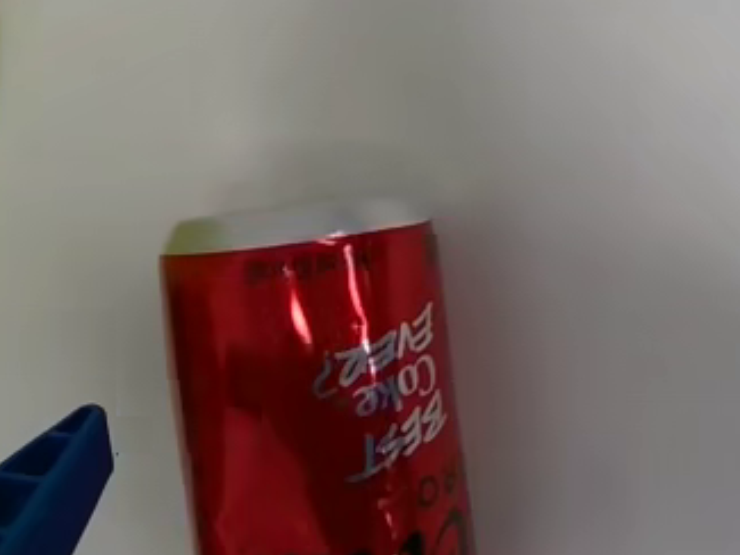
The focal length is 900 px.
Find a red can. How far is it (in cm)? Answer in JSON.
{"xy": [333, 515], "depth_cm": 14.7}
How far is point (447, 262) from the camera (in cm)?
19.3
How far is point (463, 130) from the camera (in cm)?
19.1
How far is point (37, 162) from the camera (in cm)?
22.5
